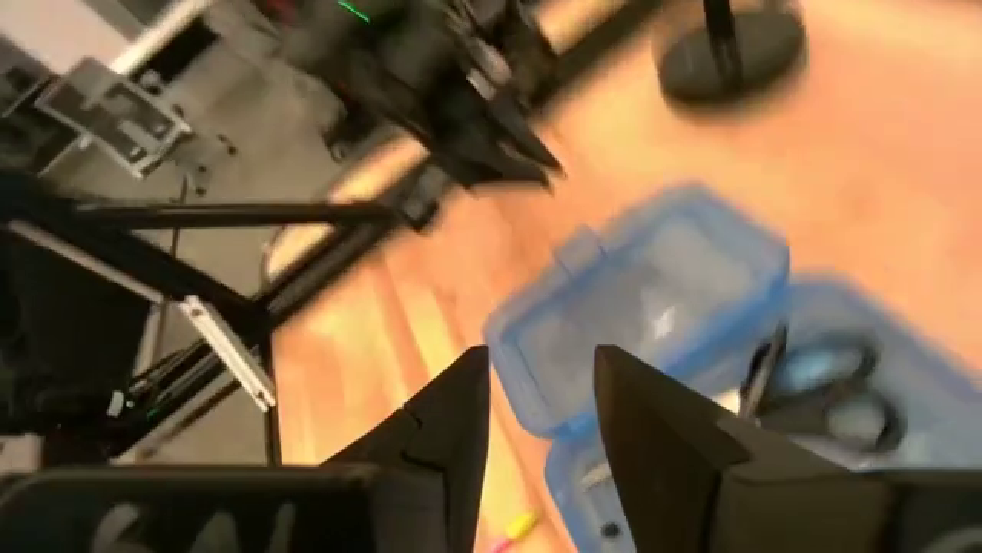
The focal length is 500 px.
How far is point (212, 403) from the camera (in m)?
0.591
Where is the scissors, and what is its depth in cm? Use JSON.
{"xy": [809, 397], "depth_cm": 28.0}
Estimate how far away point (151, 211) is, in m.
0.468
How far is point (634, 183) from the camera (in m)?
0.443
